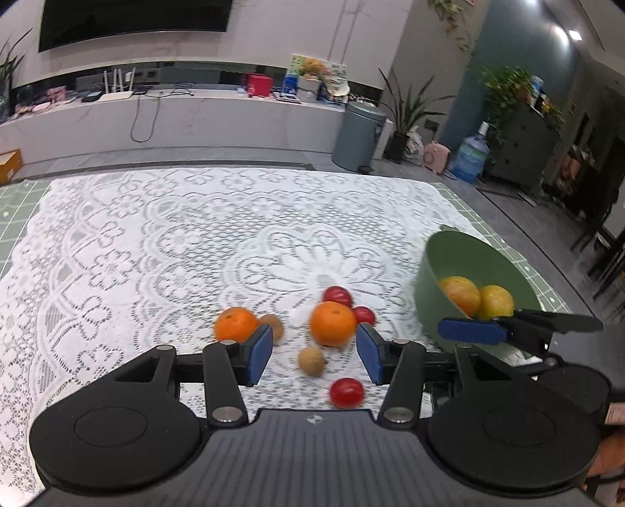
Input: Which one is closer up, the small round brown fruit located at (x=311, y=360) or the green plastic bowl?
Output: It looks like the small round brown fruit is nearer.
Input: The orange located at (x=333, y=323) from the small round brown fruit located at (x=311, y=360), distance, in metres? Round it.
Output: The distance is about 0.04 m.
